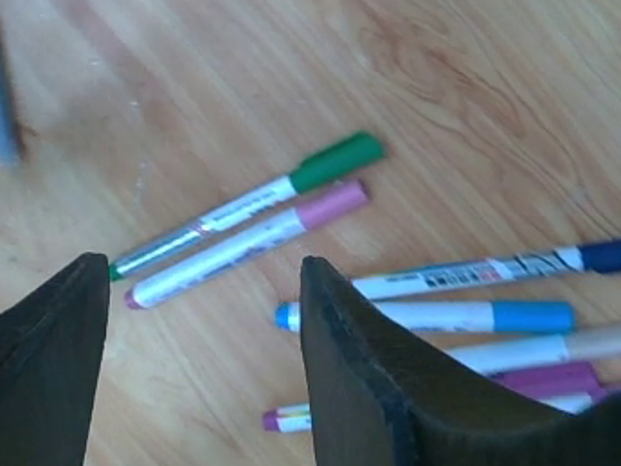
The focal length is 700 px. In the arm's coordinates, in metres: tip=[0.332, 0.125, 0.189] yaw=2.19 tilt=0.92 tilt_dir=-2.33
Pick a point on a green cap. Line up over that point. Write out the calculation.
Green cap: pixel (355, 152)
Where the gripper would land: (308, 238)
Gap right in the picture ≈ 0.022 m
Gap up in the picture ≈ 0.037 m
Picture right, in the arm's axes = (cos(yaw), sin(yaw)) = (cos(2.19), sin(2.19)) = (-0.580, 0.814)
Picture up, in the arm's axes = (-sin(yaw), cos(yaw)) = (-0.814, -0.580)
Move = gap right × picture right + gap up × picture up = 0.022 × (-0.580, 0.814) + 0.037 × (-0.814, -0.580) = (-0.043, -0.004) m
Goal = tip + move = (0.332, 0.125) + (-0.043, -0.004) = (0.289, 0.121) m
Distance to move = √((-0.043)² + (-0.004)²) = 0.043 m
Lined up before moving (within 0.02 m)? 0.043 ≥ 0.02, so no
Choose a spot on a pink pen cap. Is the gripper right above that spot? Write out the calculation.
Pink pen cap: pixel (342, 197)
Where the gripper would land: (308, 238)
Gap right in the picture ≈ 0.016 m
Gap up in the picture ≈ 0.018 m
Picture right, in the arm's axes = (cos(yaw), sin(yaw)) = (cos(2.19), sin(2.19)) = (-0.580, 0.814)
Picture up, in the arm's axes = (-sin(yaw), cos(yaw)) = (-0.814, -0.580)
Move = gap right × picture right + gap up × picture up = 0.016 × (-0.580, 0.814) + 0.018 × (-0.814, -0.580) = (-0.024, 0.003) m
Goal = tip + move = (0.332, 0.125) + (-0.024, 0.003) = (0.308, 0.128) m
Distance to move = √((-0.024)² + 0.003²) = 0.024 m
Lined up (within 0.02 m)? 0.024 ≥ 0.02, so no
